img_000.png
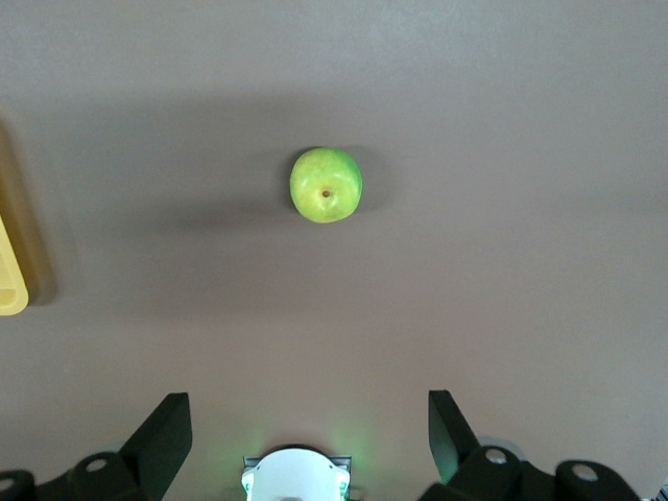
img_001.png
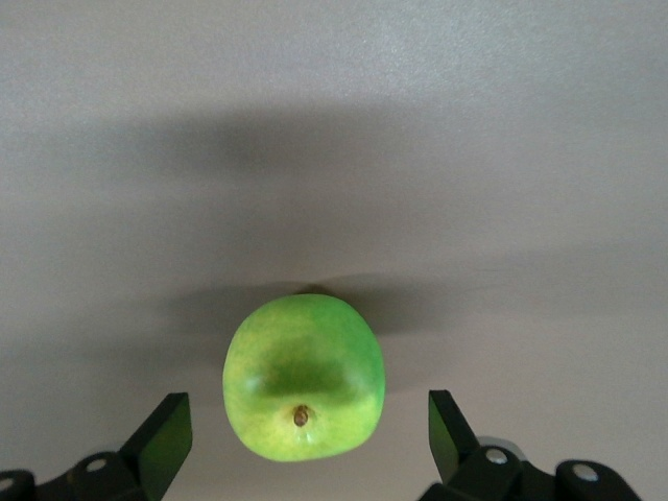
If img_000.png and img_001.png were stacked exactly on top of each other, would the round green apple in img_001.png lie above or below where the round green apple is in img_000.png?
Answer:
Below
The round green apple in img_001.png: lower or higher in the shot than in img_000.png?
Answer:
Lower
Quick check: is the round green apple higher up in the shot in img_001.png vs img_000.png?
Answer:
No
